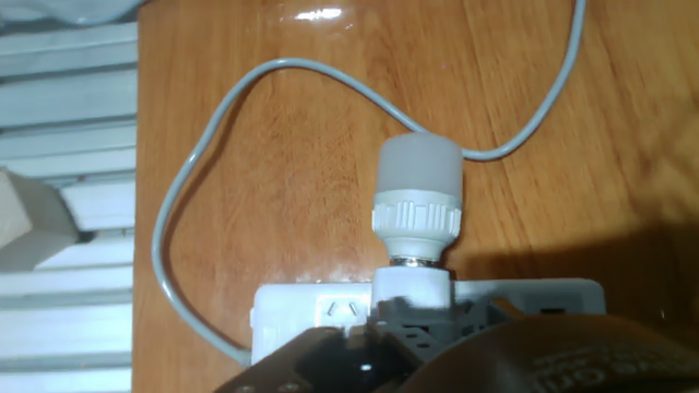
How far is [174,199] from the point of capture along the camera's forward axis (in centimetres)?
34.6

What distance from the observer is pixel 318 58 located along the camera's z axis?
378 mm

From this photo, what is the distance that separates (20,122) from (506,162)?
0.38 metres

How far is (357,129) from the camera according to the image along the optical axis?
36.3cm

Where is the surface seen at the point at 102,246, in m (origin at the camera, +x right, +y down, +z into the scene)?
(-0.187, 0.035, 0.364)

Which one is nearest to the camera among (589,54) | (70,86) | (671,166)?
(671,166)

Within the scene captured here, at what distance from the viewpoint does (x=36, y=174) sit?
0.38m

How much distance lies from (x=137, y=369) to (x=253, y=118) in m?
0.20

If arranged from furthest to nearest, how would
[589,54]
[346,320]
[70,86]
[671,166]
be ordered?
[70,86] → [589,54] → [671,166] → [346,320]

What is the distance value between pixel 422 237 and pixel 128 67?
0.28 meters

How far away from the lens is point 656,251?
1.074 ft

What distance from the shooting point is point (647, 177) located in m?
0.34

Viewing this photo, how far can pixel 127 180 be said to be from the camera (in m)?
0.37

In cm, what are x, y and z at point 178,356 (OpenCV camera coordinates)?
(-12.2, 10.8, 34.1)

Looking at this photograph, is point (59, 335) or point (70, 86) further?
point (70, 86)

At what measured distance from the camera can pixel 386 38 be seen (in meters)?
0.38

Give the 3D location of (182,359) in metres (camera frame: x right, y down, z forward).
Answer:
(-0.119, 0.110, 0.340)

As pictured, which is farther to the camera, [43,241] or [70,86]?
[70,86]

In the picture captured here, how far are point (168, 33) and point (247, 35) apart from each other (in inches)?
2.53

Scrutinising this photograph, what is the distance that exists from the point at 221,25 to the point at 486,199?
0.24m

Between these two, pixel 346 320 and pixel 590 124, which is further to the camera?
pixel 590 124

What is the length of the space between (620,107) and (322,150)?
0.21m

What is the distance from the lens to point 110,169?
376 mm
